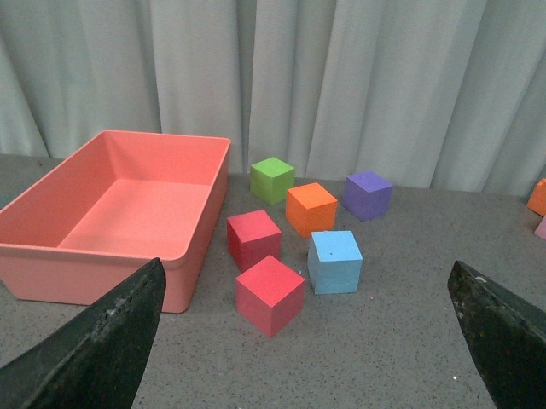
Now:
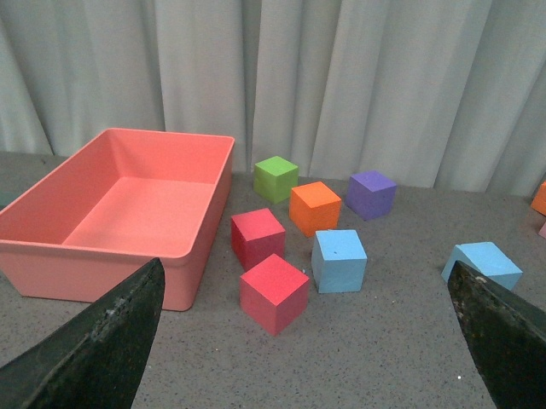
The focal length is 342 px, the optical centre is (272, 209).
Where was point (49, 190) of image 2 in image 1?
[45, 193]
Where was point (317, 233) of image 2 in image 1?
[313, 234]
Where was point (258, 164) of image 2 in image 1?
[254, 166]
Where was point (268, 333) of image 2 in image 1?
[264, 335]
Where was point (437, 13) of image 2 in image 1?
[431, 14]
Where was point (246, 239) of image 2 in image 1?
[242, 241]
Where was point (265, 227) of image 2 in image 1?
[261, 229]
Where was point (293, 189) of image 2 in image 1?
[289, 190]
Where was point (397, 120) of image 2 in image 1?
[393, 121]
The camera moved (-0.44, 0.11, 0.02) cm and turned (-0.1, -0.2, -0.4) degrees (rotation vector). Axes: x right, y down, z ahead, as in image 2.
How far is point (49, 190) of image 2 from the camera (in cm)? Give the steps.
In image 1: (45, 193)
Lens distortion: small
Without the rotation = (45, 193) rotated by (0.1, 0.2, 0.4) degrees = (47, 191)
Shift in x = 47 − 49 = -2 px, too small to triangulate
Depth ≈ 47.6 cm
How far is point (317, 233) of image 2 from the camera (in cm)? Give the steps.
In image 1: (313, 234)
Lens distortion: small
Without the rotation = (313, 234) rotated by (0.1, 0.2, 0.4) degrees = (314, 234)
Shift in x = 314 − 317 = -3 px, too small to triangulate
Depth ≈ 47.0 cm
